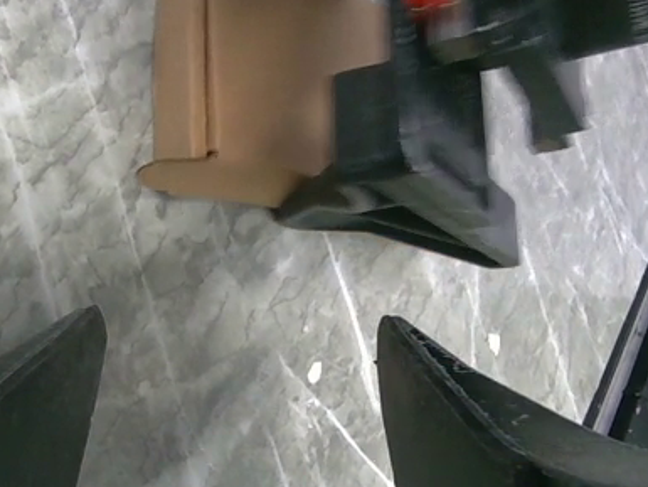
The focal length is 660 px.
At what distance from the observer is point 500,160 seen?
0.337 metres

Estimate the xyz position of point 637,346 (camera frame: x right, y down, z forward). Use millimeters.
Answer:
(179, 59, 393)

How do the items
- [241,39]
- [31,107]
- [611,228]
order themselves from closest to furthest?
[31,107]
[241,39]
[611,228]

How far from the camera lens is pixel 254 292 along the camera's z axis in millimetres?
220

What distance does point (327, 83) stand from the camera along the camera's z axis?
0.228 metres

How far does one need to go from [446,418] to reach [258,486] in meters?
0.128

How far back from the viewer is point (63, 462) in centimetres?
11.8

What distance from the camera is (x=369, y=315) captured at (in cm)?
25.4

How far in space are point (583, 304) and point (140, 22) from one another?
268 mm

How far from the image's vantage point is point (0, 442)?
0.296 ft

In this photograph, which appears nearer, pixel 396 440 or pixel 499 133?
pixel 396 440

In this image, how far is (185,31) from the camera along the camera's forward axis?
7.65 inches

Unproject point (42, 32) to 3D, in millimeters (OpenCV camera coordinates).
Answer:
(-83, -63, 189)

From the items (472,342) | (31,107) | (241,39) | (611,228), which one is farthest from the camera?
(611,228)

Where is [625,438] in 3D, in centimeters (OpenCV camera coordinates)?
(15.6, 10.2, 35.6)

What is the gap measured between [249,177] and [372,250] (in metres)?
0.077

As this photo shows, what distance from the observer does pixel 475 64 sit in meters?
0.146

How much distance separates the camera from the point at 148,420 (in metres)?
0.186

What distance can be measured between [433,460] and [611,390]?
0.300 meters

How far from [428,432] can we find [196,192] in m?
0.122

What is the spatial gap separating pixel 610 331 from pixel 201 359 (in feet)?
0.852

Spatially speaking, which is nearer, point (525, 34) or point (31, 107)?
point (525, 34)
